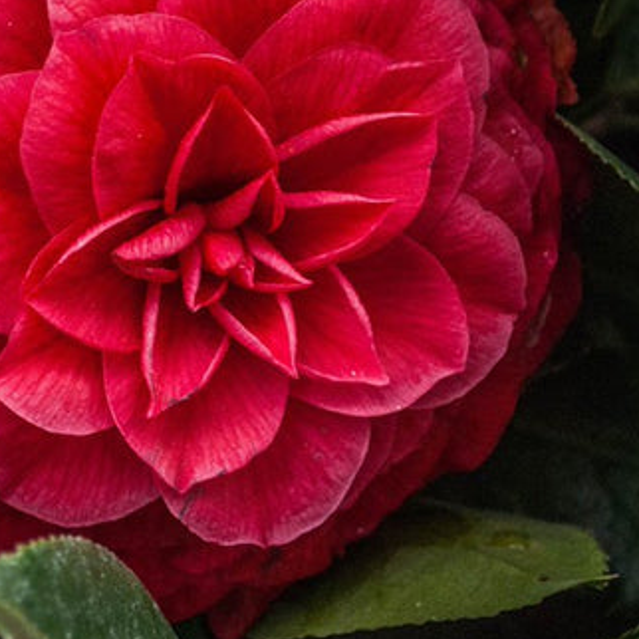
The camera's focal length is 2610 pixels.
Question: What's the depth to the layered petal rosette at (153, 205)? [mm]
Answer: 277 mm

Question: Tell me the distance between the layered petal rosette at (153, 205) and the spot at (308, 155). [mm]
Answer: 18 mm

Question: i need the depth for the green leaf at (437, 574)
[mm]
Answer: 300 mm

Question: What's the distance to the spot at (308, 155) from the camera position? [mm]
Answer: 279 mm

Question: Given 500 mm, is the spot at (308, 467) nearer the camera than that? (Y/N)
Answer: Y

